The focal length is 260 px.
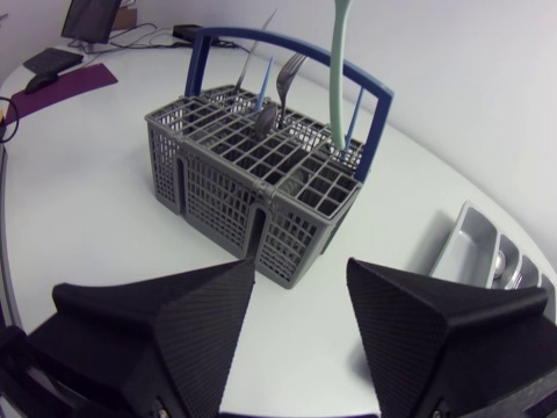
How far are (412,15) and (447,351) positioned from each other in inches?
30.29

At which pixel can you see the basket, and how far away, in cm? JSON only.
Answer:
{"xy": [257, 174], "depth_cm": 22.3}

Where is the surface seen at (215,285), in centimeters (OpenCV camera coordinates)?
(-2.1, 2.5, 8.2)

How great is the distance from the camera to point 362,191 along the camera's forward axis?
1.414 feet

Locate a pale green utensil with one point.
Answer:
(337, 70)

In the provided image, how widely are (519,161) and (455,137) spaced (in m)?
0.200

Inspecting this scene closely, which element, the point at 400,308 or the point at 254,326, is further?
the point at 254,326

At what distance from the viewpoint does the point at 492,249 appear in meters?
0.319

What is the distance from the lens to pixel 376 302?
0.083 meters

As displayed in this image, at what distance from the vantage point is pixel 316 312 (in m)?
0.263

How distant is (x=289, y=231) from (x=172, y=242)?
149 mm

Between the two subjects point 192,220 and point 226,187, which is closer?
point 226,187

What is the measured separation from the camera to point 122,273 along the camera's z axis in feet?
0.796

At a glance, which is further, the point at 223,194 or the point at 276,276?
the point at 276,276

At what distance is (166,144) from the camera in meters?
0.244

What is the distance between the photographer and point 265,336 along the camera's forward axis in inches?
9.26

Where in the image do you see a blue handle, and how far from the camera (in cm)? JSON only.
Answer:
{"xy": [317, 53], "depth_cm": 18.4}

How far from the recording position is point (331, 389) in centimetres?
20.4

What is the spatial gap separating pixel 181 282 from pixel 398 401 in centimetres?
7.7

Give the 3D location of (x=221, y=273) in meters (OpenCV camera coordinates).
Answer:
(-0.021, 0.023, 0.090)
